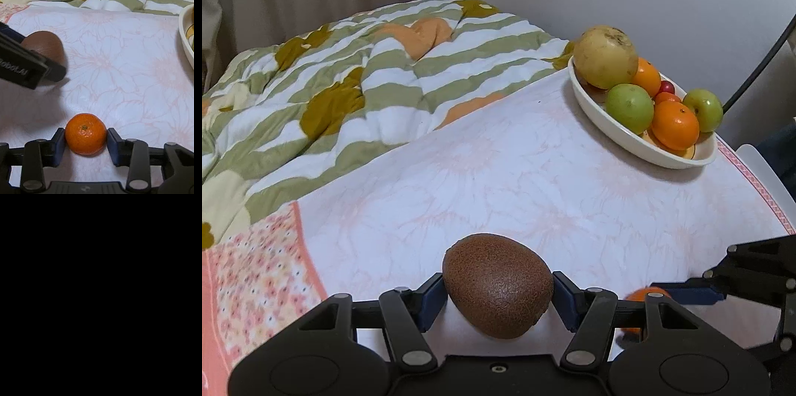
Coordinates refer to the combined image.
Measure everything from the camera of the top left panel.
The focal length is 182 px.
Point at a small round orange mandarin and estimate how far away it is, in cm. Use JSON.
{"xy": [85, 134], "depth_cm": 14.0}
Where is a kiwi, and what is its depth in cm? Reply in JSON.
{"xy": [46, 44], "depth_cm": 17.7}
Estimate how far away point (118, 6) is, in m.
0.495
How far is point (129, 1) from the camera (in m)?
0.517
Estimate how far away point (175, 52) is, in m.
0.216
